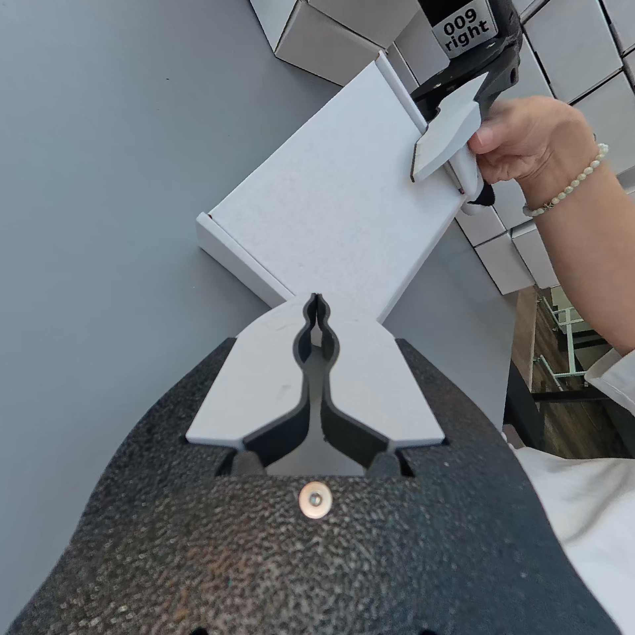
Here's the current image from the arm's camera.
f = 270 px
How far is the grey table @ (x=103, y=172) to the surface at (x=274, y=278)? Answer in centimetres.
I'd say 11.7 cm.
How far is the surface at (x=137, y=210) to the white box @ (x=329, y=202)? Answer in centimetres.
I'd say 11.3 cm.
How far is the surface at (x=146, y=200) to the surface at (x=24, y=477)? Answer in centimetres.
I'd say 14.4 cm.
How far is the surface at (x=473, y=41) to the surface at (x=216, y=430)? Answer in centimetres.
I'd say 31.9 cm.
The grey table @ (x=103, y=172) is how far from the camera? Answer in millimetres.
It's about 151 mm away.
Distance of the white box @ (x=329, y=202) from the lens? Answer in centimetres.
Approximately 15.4 cm.
